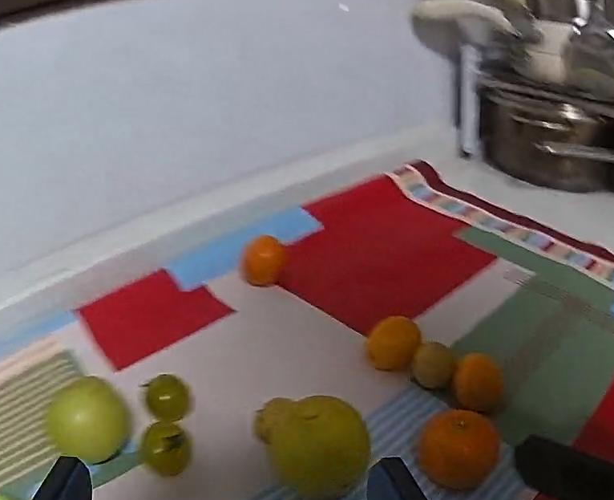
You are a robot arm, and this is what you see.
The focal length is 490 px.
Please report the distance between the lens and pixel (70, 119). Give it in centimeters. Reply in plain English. The distance from the camera to pixel (70, 119) comes out to 34.7cm.
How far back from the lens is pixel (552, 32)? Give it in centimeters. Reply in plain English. The z-distance from the camera to pixel (552, 32) is 54.4cm.
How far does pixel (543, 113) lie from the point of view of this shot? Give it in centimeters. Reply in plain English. The picture puts pixel (543, 113) at a depth of 56.2cm.
